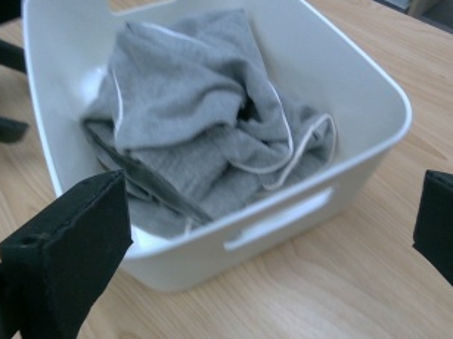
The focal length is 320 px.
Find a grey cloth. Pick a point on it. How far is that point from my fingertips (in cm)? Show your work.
Where the fingertips would meet: at (269, 186), depth ~ 11.2 cm
Grey cloth: at (194, 124), depth ~ 21.9 cm
Forward = object depth - fingertip depth = 21.9 - 11.2 = 10.7 cm
Right of the fingertips ~ -4.3 cm
Down from the fingertips ~ -3.4 cm
Distance = sqrt(forward**2 + right**2 + down**2) = sqrt(10.7**2 + (-4.3)**2 + (-3.4)**2) = 12.0 cm
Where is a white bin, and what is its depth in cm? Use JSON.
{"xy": [322, 70], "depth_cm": 25.5}
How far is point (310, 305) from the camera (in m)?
0.211
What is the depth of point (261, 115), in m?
0.232
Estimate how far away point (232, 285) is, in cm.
21.9
